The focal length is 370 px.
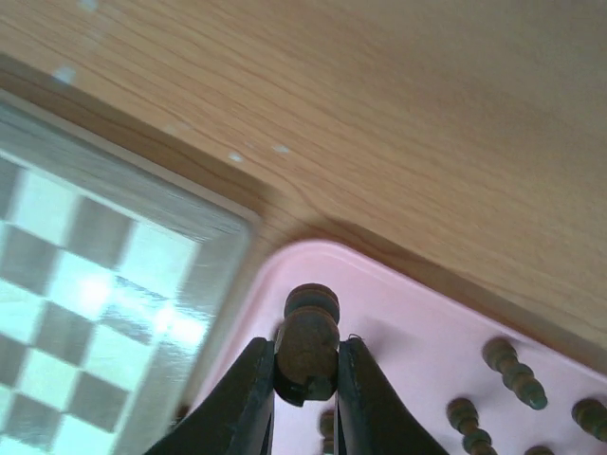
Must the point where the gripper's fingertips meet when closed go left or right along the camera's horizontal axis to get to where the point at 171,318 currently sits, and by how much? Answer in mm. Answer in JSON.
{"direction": "left", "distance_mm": 69}

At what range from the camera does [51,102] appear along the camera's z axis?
0.20 meters

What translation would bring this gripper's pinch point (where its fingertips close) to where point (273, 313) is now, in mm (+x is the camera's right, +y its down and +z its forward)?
(-18, 14, 112)

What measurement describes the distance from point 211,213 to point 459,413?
171 millimetres

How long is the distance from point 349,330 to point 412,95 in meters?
0.13

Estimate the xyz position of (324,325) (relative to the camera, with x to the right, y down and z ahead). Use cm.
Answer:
(0.5, 2.4, 8.8)

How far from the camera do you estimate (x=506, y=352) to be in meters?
0.19

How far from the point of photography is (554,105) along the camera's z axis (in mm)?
179

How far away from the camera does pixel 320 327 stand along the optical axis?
0.09 m

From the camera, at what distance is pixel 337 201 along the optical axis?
19.6 cm

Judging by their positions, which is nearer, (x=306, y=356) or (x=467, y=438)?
(x=306, y=356)

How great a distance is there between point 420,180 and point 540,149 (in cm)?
6.0

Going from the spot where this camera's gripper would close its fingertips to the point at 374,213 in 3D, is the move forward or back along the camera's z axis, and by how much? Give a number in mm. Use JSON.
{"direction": "forward", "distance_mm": 101}

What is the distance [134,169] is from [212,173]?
39 millimetres

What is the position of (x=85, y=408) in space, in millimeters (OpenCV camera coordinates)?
(-122, 101, 205)

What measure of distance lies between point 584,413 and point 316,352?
0.20 metres

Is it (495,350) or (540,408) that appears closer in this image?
(540,408)

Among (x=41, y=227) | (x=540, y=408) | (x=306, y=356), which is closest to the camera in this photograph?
(x=306, y=356)

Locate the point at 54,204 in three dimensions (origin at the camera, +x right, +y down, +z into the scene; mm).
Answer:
(-123, -11, 181)

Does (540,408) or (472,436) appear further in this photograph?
(472,436)

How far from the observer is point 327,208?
7.76 inches

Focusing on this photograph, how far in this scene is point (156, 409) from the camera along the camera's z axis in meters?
0.20

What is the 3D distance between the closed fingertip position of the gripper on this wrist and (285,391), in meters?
0.02

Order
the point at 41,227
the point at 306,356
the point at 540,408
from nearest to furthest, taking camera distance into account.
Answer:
the point at 306,356
the point at 540,408
the point at 41,227

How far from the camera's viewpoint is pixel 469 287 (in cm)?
20.0

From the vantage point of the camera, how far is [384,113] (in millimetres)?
186

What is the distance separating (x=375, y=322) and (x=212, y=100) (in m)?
0.15
